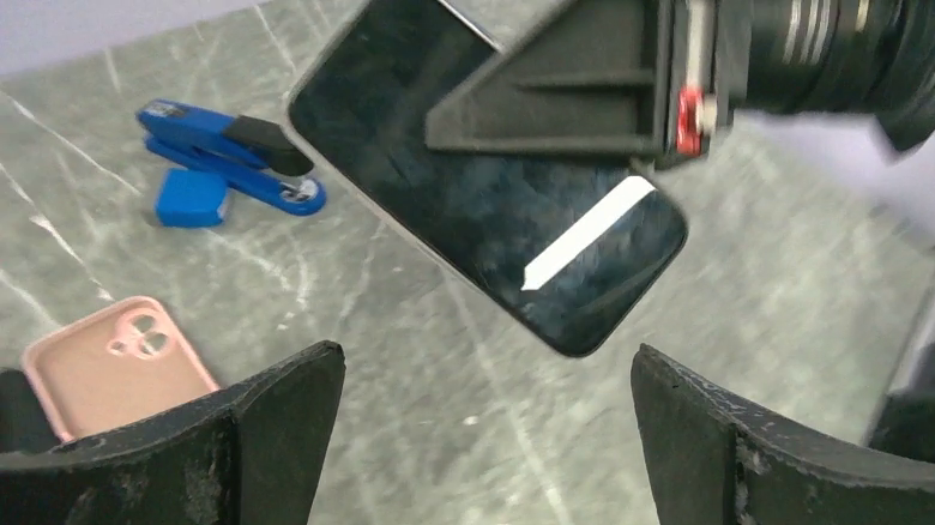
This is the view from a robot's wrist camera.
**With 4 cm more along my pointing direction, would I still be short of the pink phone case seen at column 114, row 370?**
yes

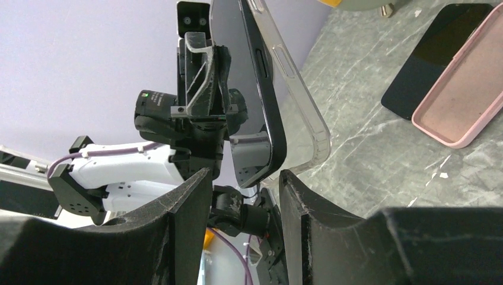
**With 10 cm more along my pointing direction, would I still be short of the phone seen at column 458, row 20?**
yes

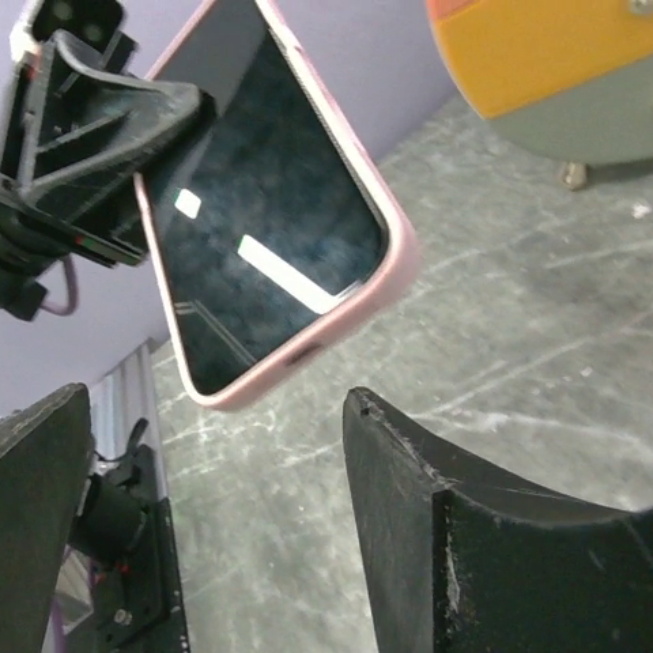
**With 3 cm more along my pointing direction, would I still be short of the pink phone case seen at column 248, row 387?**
no

